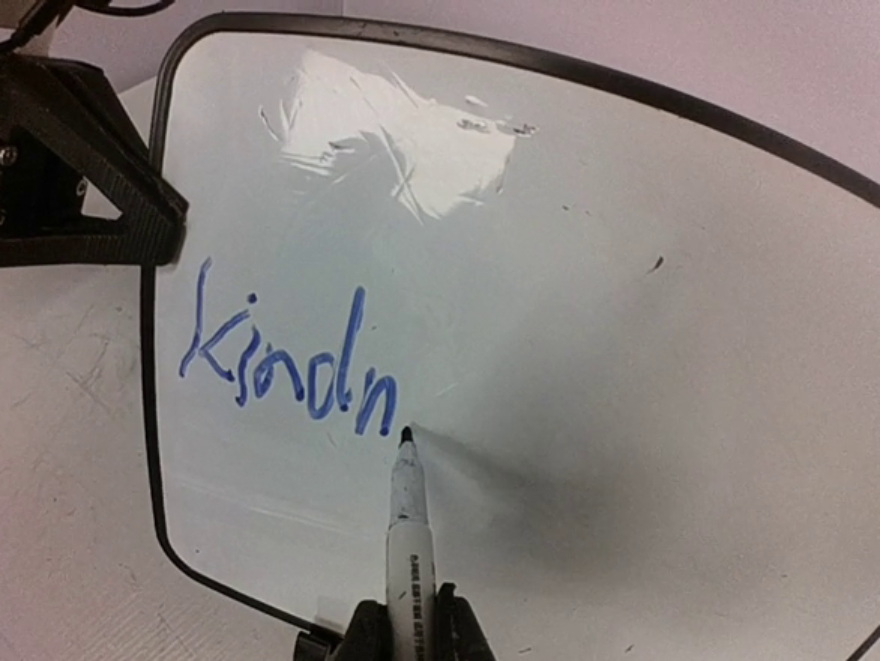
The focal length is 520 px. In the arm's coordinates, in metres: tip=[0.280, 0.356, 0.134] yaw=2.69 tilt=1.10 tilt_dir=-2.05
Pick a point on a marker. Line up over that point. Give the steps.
Marker: pixel (412, 589)
Going straight down, the gripper lands at: (420, 623)
Error right in the picture ≈ -0.003 m
Error up in the picture ≈ 0.005 m
Picture right, in the arm's axes = (cos(yaw), sin(yaw)) = (cos(2.69), sin(2.69)) = (-0.900, 0.436)
Picture up, in the arm's axes = (-sin(yaw), cos(yaw)) = (-0.436, -0.900)
Move = error right * picture right + error up * picture up = -0.003 * (-0.900, 0.436) + 0.005 * (-0.436, -0.900) = (0.001, -0.006) m
Target = tip + move = (0.280, 0.356) + (0.001, -0.006) = (0.281, 0.350) m
Distance to move = sqrt(0.001^2 + (-0.006)^2) = 0.006 m
Lined up to begin with (within 0.02 m)? 0.006 < 0.02, so yes
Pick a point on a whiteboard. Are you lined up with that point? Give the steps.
Whiteboard: pixel (622, 299)
Going straight down, the gripper lands at: (420, 623)
Error right in the picture ≈ 0.046 m
Error up in the picture ≈ 0.065 m
Picture right, in the arm's axes = (cos(yaw), sin(yaw)) = (cos(2.69), sin(2.69)) = (-0.900, 0.436)
Picture up, in the arm's axes = (-sin(yaw), cos(yaw)) = (-0.436, -0.900)
Move = error right * picture right + error up * picture up = 0.046 * (-0.900, 0.436) + 0.065 * (-0.436, -0.900) = (-0.070, -0.038) m
Target = tip + move = (0.280, 0.356) + (-0.070, -0.038) = (0.210, 0.318) m
Distance to move = sqrt((-0.070)^2 + (-0.038)^2) = 0.080 m
Lined up (within 0.02 m)? 0.080 >= 0.02, so no
